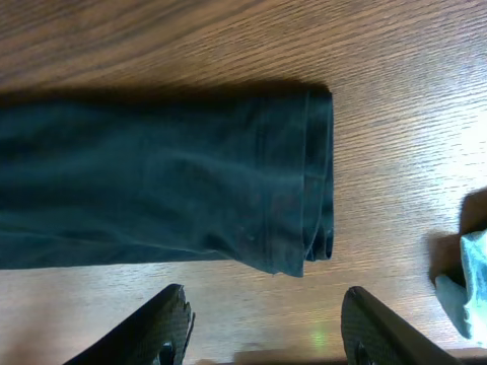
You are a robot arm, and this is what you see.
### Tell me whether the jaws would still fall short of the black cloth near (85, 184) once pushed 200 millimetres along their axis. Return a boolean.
False

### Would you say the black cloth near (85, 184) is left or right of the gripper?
left

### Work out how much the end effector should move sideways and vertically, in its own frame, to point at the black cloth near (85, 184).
Left: 121 millimetres, down: 22 millimetres

